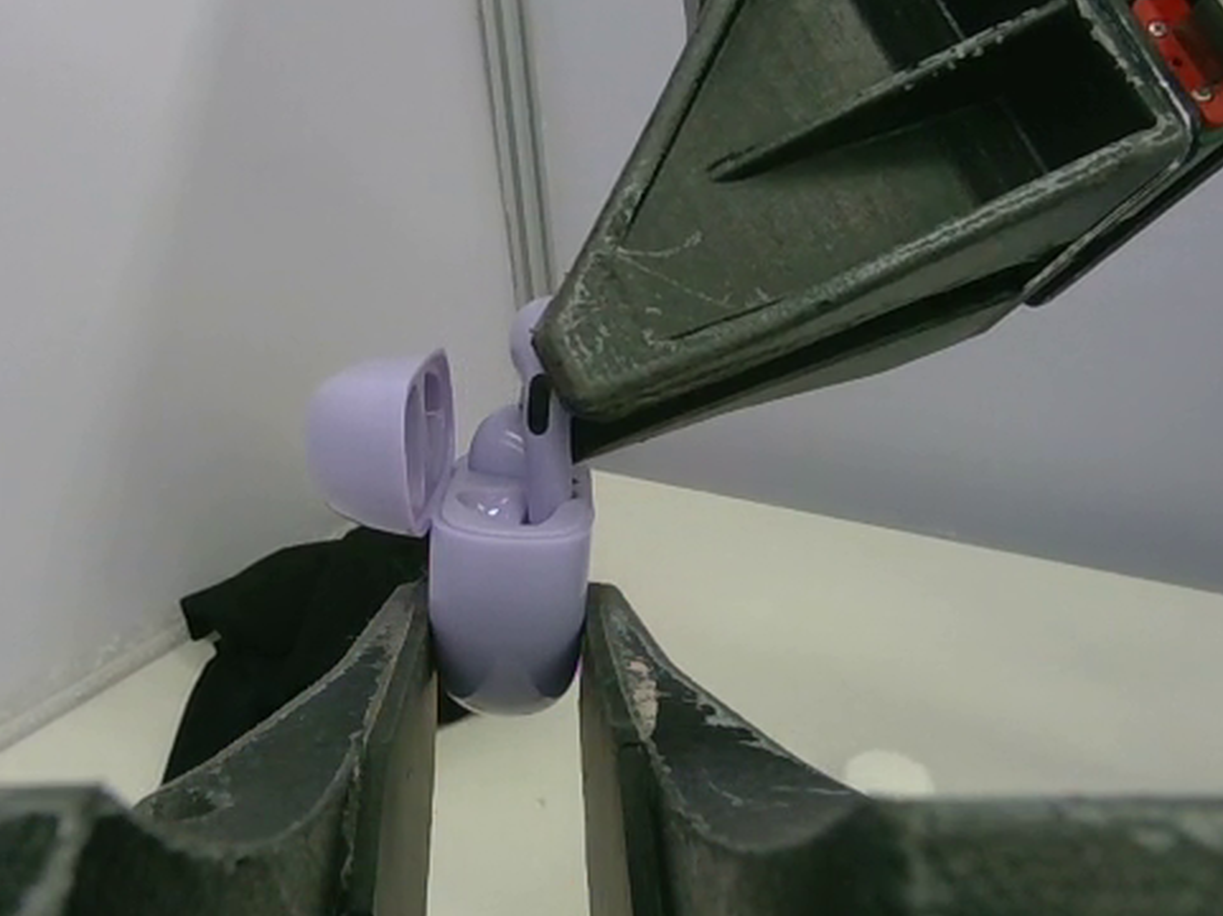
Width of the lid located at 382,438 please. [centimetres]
It measures about 1.8 cm.
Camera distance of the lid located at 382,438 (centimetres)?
About 11.9 cm.
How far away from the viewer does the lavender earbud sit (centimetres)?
Estimated at 12.1 cm.
